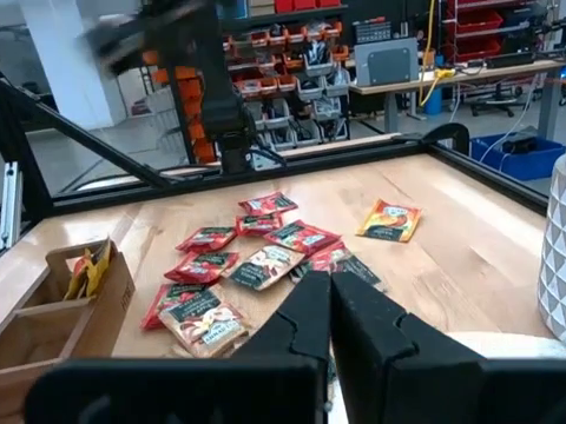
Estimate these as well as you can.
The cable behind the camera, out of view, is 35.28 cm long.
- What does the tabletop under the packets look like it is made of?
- Light wood
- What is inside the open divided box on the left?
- A yellow packet is in the divided box on the left.
- How far away does the surface at (x=256, y=190) sit from the point where this was shot? Roughly is fine.
- about 67cm
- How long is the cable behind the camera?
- The cable behind the camera is 35.28 cm long.
- Report the depth value at the surface at (x=296, y=154). Roughly is fine.
- about 75cm
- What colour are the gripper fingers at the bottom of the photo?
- Black
- For this image, determine the depth of the surface at (x=435, y=282). Roughly is fine.
- about 36cm
- From the viewpoint of this shot, is the white disc at (x=515, y=345) under 45cm away? (yes/no)
- yes
